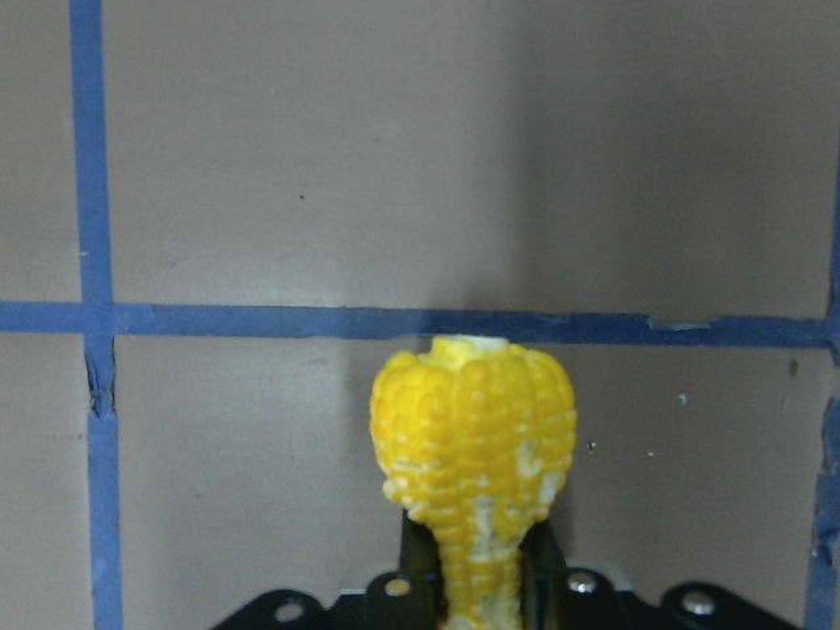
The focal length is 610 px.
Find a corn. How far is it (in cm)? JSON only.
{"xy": [474, 419], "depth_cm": 12.5}
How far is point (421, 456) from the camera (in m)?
0.126
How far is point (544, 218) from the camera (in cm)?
19.0
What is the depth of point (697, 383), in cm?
19.5
